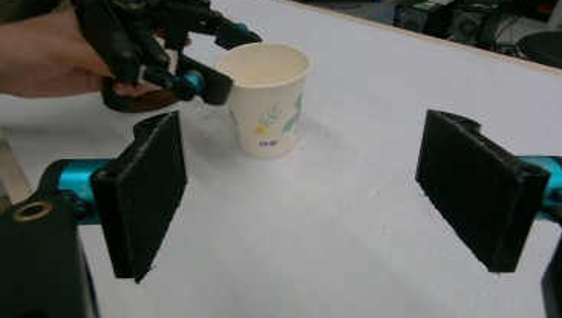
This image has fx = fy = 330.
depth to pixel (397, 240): 22.8 cm.
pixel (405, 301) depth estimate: 19.6 cm.
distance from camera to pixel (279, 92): 24.4 cm.
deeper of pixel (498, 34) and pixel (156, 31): Pixel (498, 34).
